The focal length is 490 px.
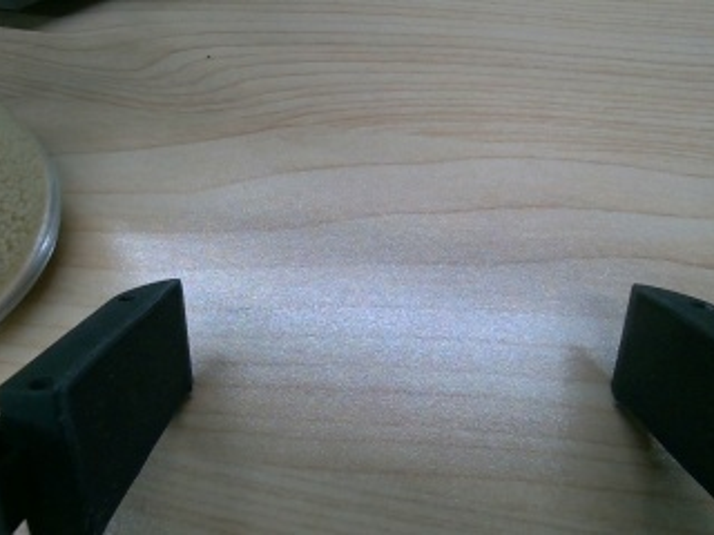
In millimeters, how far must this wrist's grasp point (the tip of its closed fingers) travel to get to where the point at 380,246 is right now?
18

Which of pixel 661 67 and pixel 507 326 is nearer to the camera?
pixel 507 326

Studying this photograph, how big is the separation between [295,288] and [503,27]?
0.393 ft

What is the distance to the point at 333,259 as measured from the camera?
0.405 feet

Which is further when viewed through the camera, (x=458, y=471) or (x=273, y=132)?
(x=273, y=132)

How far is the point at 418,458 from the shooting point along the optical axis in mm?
100

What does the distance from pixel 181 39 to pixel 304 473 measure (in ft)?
0.480

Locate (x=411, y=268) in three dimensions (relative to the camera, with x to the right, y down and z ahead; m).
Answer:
(0.014, 0.000, 0.122)

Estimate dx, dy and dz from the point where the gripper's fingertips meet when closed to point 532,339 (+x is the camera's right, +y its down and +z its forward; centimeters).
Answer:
(3.2, 1.0, 0.0)

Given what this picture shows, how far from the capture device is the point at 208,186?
135 mm

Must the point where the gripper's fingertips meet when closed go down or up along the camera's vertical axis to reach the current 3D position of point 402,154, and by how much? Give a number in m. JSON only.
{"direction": "up", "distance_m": 0.039}

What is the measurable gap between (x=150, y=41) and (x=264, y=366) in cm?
12.5

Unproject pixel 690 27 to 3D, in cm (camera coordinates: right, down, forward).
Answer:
(11.7, -8.4, 16.9)

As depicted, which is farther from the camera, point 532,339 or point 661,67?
point 661,67

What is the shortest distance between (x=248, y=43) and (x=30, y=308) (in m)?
0.107

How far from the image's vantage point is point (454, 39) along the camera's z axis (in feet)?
0.540

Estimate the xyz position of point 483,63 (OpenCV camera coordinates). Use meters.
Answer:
(0.041, -0.067, 0.158)

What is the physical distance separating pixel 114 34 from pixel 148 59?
0.064ft

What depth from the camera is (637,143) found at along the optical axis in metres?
0.141

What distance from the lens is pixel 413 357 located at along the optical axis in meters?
0.111

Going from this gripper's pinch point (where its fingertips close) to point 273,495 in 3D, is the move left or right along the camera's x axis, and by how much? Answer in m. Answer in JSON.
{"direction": "left", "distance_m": 0.025}

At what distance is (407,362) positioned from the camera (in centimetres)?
11.0

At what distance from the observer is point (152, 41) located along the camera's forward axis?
0.165 m

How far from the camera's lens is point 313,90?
153 millimetres

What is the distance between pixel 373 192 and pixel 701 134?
100 mm
